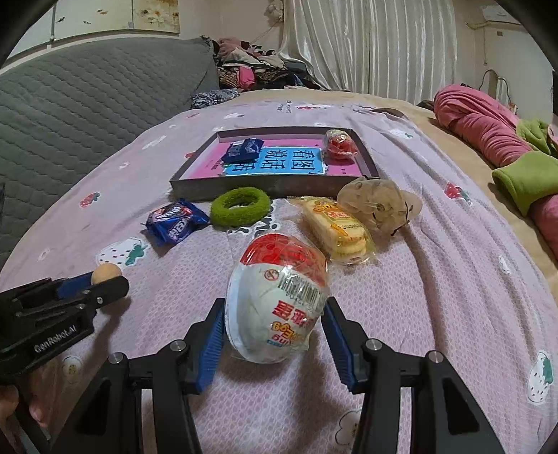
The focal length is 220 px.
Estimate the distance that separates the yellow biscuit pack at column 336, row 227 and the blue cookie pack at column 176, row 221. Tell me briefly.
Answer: Best guess: 17.0 cm.
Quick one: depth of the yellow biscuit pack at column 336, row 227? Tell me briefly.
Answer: Close to 18.1 cm.
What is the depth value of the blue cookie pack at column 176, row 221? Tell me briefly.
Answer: Around 23.0 cm.
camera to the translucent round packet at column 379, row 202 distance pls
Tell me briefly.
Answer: Roughly 18.8 cm.
